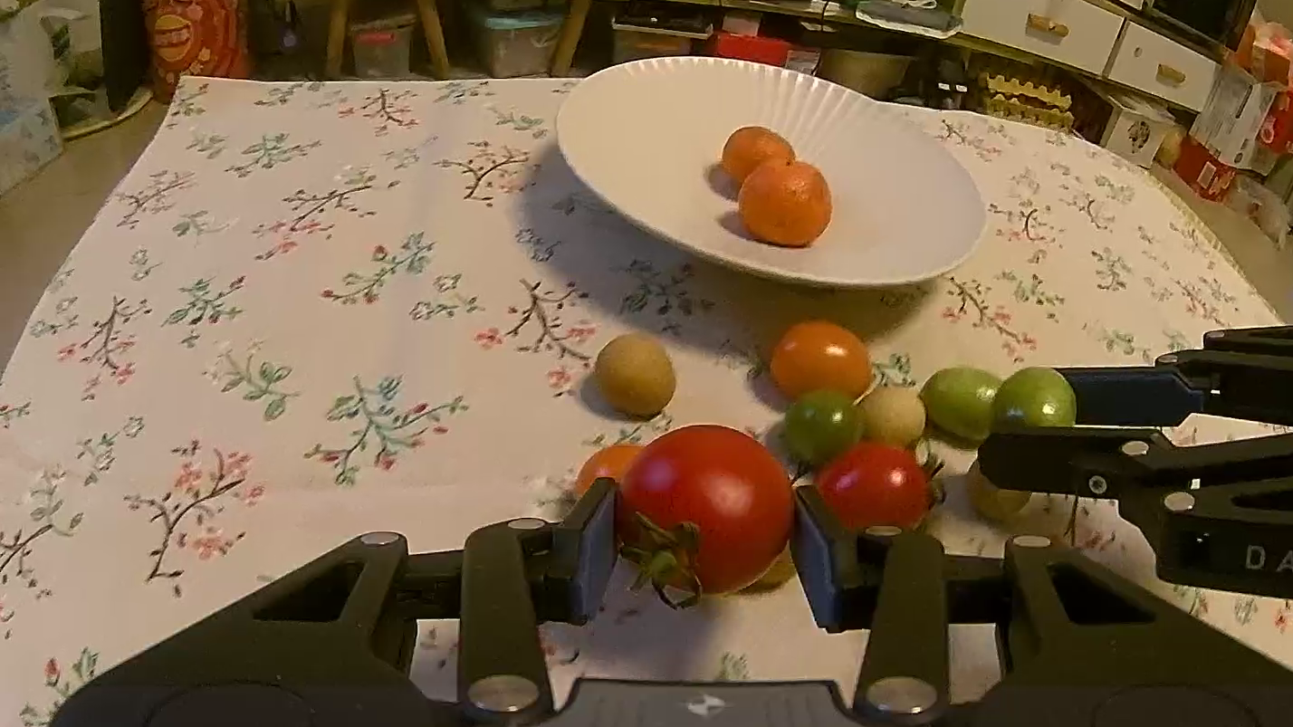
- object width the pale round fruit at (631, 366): 0.026 m
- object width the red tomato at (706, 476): 0.036 m
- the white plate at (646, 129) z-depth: 0.336 m
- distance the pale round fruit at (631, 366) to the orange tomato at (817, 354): 0.066 m
